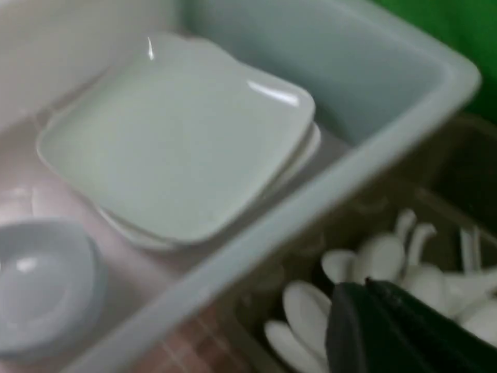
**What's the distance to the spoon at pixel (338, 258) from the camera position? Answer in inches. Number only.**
15.3

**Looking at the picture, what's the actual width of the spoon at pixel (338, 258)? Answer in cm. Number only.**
2.4

